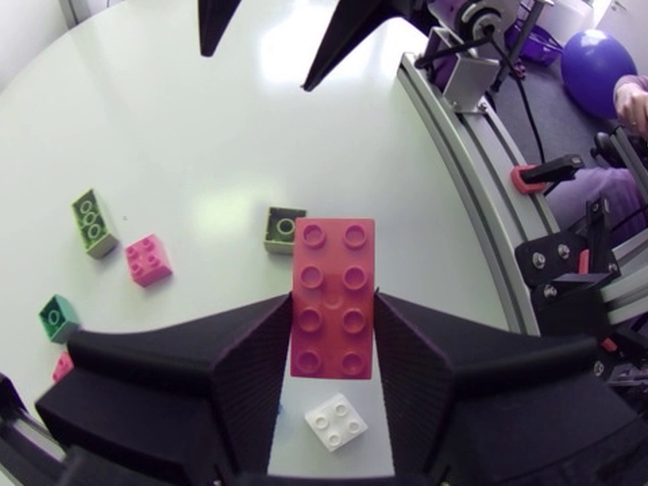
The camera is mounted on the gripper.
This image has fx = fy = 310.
What's the z-distance of point <554, 319> from the camera?
Answer: 18.2 cm
Depth estimate for point <292, 419>, please.
Answer: 19.8 cm
Please give distance of point <238, 78> from point <521, 320>.
Answer: 40.4 cm
Under 71 cm from the camera, point <123, 65>? Reply YES or NO.
Answer: YES
hey which is further back, point <451, 26> or point <238, 78>
Answer: Point <238, 78>
How far from the camera would you say point <521, 320> is?
Answer: 21.9 cm
Tell me the distance from the viewpoint to point <220, 232>.
Answer: 25.1 cm
